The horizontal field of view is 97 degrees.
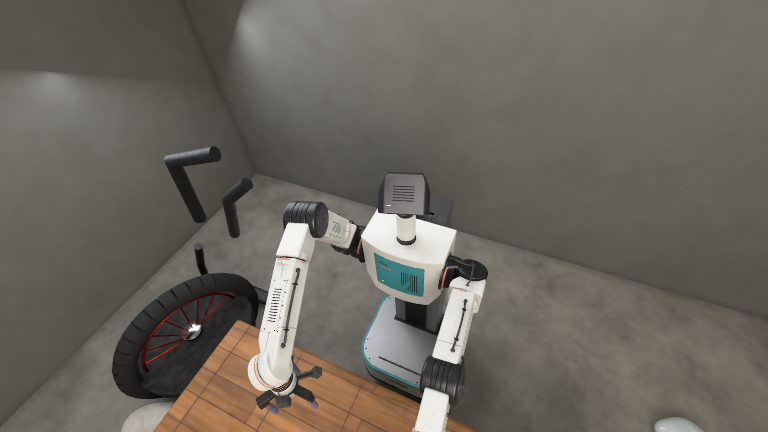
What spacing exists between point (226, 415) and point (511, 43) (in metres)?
1.989

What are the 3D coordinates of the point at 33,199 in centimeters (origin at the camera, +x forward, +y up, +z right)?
(185.4, 8.9, -189.9)

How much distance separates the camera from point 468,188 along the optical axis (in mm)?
2398

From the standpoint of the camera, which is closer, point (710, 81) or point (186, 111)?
point (710, 81)

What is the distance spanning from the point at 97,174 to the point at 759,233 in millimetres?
3755

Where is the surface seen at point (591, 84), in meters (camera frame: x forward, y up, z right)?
(1.623, 0.623, 0.984)

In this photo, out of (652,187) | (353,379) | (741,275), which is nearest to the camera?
(353,379)

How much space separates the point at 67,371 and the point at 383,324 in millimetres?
2062

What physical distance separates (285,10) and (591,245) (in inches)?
96.16

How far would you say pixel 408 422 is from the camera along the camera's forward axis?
1190mm

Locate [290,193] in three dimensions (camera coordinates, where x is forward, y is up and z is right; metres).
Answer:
(3.177, 0.209, -0.868)

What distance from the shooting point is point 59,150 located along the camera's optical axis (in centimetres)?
190.1

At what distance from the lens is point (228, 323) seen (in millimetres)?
1917

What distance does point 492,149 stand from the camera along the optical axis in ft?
6.877

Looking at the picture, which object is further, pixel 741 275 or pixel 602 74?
pixel 741 275

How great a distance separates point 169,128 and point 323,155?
1105 mm

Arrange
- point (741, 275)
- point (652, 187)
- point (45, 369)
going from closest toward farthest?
point (652, 187)
point (741, 275)
point (45, 369)

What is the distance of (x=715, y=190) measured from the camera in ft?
5.670

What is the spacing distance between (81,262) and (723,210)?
370.7cm

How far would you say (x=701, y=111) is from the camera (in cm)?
151.8

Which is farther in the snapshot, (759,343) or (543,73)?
(759,343)

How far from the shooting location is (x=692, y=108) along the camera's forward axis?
152.4cm

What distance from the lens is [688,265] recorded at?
2102mm
